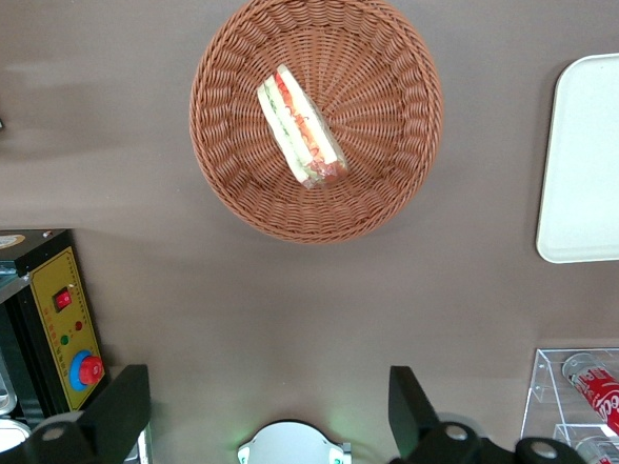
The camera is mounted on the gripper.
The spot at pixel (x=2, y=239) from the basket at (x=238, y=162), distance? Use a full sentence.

The direct distance between the spot at pixel (x=2, y=239) and the basket at (x=238, y=162) works out to 34.4 cm.

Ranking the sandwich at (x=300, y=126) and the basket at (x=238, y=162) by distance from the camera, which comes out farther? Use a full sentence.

From the camera's viewpoint, the farther of the sandwich at (x=300, y=126) and the basket at (x=238, y=162) is the basket.

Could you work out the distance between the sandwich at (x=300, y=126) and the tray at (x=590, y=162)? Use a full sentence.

A straight line from the sandwich at (x=300, y=126) to the tray at (x=590, y=162) would be 38.3 cm long.

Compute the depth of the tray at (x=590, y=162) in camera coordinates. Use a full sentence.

The camera's distance to the tray at (x=590, y=162) comes out to 53.1 cm.

